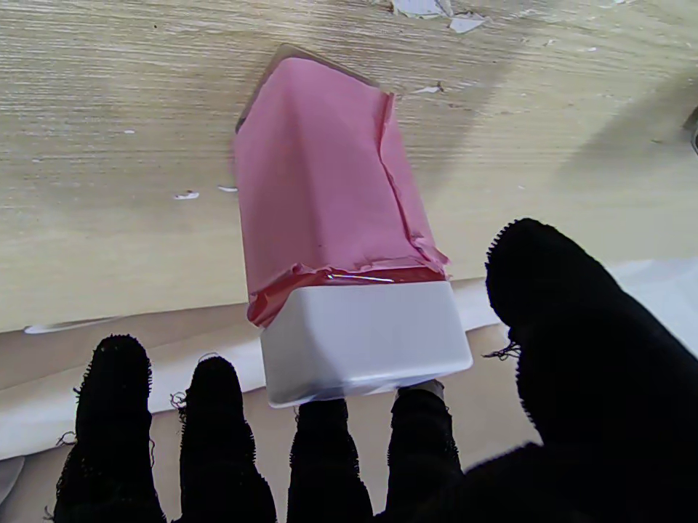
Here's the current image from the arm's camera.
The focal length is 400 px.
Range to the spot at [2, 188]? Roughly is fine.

The depth is 19 cm.

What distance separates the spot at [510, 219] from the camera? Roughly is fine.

I'd say 38 cm.

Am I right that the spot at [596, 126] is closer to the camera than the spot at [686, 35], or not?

no

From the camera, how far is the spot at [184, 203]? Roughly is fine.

About 25 cm from the camera.

